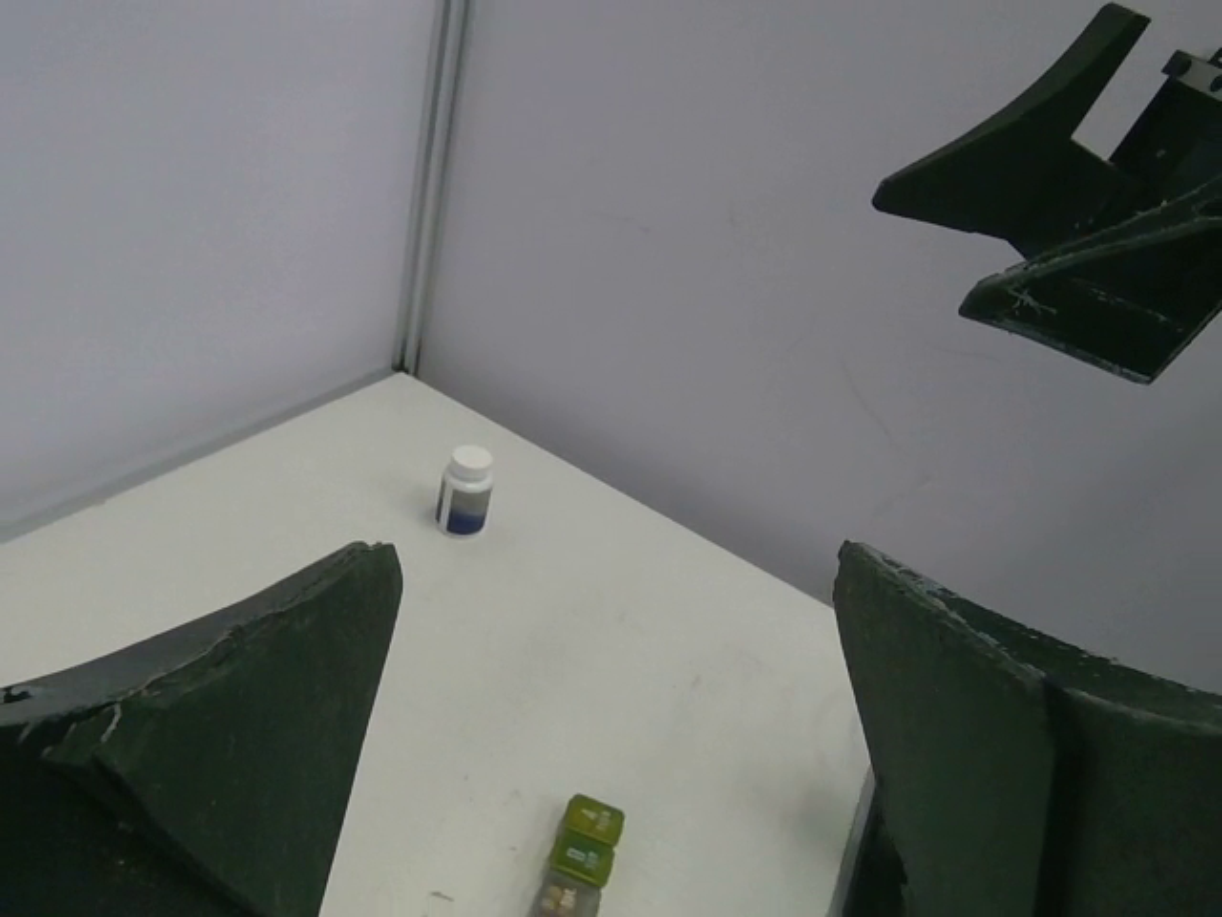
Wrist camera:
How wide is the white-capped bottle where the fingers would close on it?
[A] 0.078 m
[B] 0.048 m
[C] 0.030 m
[B] 0.048 m
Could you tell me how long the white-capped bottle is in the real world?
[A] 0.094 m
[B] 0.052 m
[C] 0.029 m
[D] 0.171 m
[A] 0.094 m
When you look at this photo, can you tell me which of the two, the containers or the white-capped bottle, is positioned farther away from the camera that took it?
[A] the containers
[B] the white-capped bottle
[B] the white-capped bottle
